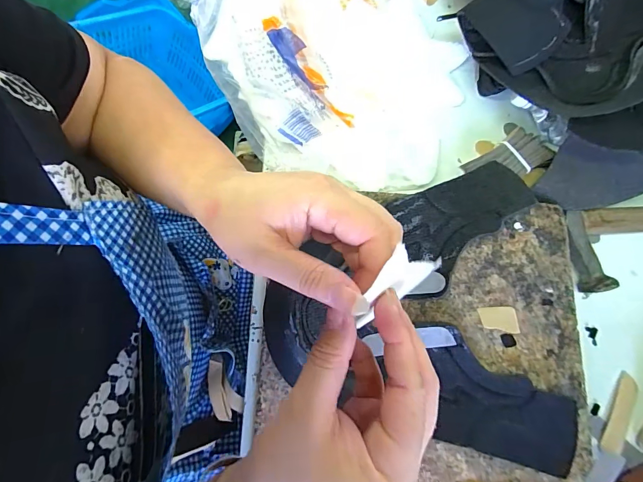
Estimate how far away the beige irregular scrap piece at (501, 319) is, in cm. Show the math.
Endpoints: (480, 321), (518, 321)
Physical span: about 3.6 cm
Apparent span = 518 - 480 = 38 px
Focal length: about 360 px
Depth = focal length * physical span / apparent span = 360 * 3.6 / 38 = 34.1 cm
